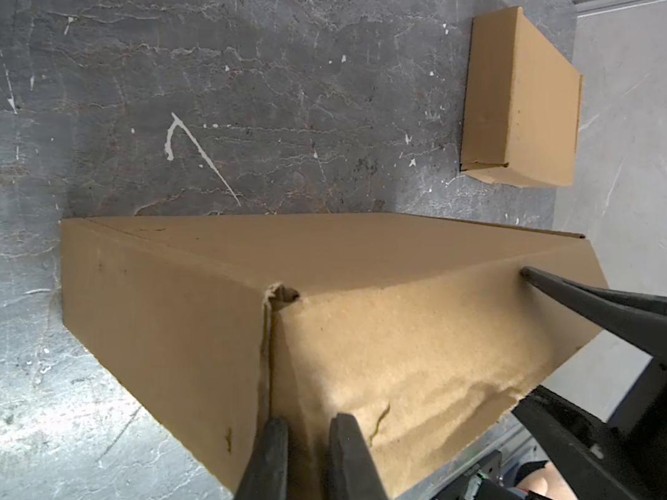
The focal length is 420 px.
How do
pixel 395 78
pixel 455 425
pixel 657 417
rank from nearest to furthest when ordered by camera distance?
pixel 455 425 < pixel 657 417 < pixel 395 78

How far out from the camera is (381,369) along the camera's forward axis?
11.3 centimetres

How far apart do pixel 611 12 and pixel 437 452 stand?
36.92 inches

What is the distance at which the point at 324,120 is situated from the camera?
318mm

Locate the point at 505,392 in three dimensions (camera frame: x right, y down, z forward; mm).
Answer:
(62, 48, 163)

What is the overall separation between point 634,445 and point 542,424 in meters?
0.05

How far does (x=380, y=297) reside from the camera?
0.12 m

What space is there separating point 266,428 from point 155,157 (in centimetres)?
17.9

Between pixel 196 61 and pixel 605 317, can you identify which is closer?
pixel 605 317

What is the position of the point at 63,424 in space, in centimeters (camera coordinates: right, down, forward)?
(-13.8, 8.2, 21.4)

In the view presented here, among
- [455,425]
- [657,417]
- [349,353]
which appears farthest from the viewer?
[657,417]

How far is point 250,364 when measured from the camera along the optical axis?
100 millimetres

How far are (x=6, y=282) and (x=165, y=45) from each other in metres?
0.14

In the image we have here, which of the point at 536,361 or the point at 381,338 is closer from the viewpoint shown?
the point at 381,338

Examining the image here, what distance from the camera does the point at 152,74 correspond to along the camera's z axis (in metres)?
0.21

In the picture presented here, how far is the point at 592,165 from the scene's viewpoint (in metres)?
0.81

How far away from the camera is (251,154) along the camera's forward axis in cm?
27.1

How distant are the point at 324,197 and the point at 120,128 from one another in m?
0.16

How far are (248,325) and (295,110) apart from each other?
22.4cm

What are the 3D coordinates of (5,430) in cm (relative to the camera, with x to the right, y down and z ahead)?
(-15.3, 7.8, 19.4)

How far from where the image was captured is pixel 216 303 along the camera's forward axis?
0.11 m

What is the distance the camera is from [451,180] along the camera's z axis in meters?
0.48

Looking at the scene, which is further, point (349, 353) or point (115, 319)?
point (115, 319)
